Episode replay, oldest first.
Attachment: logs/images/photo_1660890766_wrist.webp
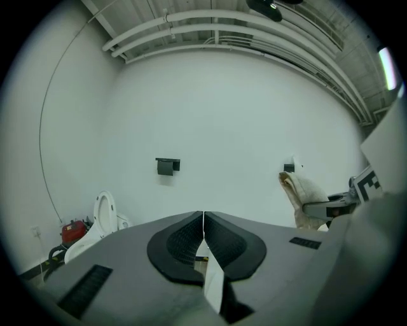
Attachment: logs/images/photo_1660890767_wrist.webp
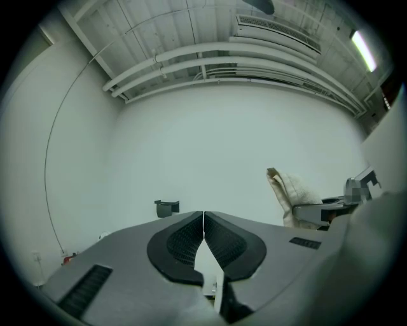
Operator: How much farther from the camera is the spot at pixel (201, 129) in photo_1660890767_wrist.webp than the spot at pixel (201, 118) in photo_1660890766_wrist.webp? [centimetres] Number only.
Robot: 14.5
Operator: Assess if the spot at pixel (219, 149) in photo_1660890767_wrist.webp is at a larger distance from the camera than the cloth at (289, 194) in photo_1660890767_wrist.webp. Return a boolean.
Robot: True
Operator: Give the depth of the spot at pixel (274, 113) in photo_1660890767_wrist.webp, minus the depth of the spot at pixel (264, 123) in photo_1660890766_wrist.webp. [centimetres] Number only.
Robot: 13.7
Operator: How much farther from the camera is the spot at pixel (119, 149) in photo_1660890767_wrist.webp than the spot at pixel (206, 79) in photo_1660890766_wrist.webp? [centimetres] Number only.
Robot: 22.3
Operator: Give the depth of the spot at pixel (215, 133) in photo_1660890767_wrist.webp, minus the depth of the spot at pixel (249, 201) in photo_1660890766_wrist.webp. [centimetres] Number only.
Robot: 13.9
